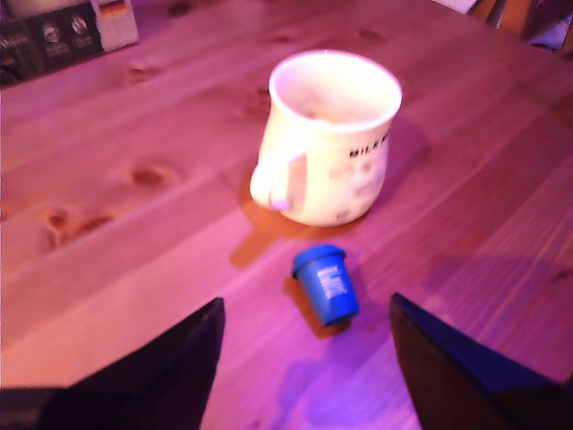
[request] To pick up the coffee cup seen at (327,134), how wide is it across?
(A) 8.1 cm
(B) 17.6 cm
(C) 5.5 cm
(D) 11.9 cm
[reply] A
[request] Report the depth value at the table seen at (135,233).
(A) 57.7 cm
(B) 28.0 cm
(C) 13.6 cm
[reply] B
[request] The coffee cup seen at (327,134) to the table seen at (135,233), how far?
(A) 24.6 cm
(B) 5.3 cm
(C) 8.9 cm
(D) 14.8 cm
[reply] D
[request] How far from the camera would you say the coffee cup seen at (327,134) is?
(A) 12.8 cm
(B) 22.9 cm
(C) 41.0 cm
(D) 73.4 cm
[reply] B
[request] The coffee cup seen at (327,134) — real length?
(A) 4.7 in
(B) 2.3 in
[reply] A
